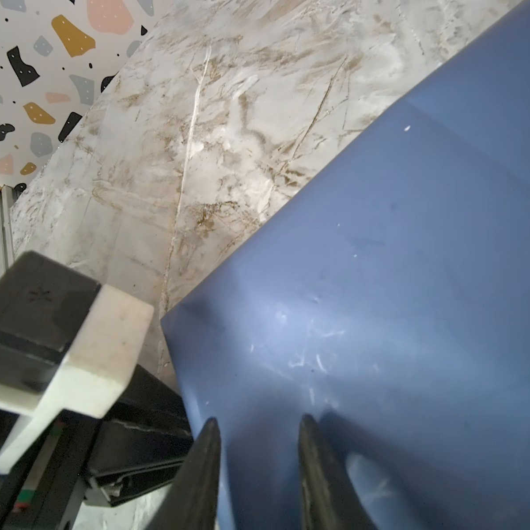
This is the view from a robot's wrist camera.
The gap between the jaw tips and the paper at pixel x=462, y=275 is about 7.7 cm.
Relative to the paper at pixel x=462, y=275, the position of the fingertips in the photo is lower.
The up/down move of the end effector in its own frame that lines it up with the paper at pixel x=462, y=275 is 4.4 cm up.
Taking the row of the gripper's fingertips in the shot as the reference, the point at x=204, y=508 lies below it.
